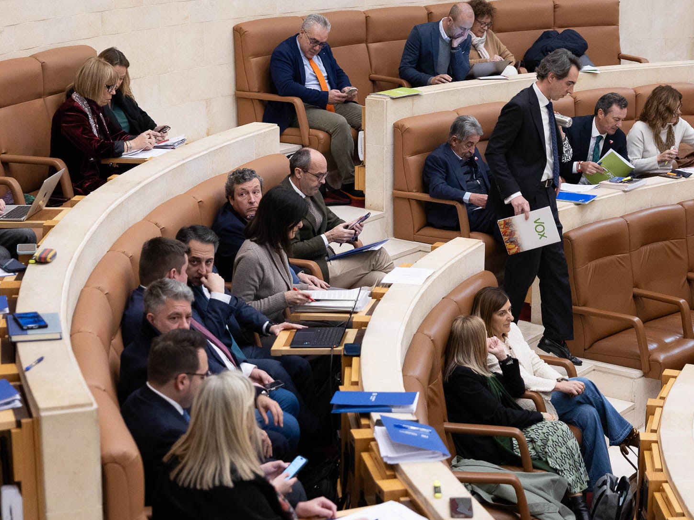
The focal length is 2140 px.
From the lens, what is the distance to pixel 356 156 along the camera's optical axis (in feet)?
49.0

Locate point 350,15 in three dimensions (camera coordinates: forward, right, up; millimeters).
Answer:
(15785, 25, 1806)

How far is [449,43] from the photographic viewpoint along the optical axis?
1544 cm

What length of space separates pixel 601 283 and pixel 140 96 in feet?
11.2

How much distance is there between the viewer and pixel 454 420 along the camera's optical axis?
29.1 feet

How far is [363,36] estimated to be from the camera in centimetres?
1599

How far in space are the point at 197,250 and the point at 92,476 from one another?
3121 millimetres

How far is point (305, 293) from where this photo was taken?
9.25 metres

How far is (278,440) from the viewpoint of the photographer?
7486 mm

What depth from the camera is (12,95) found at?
1110 cm

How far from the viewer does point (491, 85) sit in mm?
14782

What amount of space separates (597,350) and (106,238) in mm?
4778

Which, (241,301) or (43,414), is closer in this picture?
(43,414)

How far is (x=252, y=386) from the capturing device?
586cm

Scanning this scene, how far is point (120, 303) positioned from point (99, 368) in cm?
139

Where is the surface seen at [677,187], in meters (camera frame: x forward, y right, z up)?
(14.31, 2.22, 0.49)

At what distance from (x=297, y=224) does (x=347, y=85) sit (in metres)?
5.27

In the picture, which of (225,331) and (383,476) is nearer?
(383,476)

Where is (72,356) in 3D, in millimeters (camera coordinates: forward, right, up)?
(6032, -774, -273)

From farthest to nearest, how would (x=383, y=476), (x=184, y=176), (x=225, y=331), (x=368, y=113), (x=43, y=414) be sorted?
1. (x=368, y=113)
2. (x=184, y=176)
3. (x=225, y=331)
4. (x=383, y=476)
5. (x=43, y=414)

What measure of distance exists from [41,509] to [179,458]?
382 mm

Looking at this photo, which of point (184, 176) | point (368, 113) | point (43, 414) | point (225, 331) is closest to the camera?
point (43, 414)
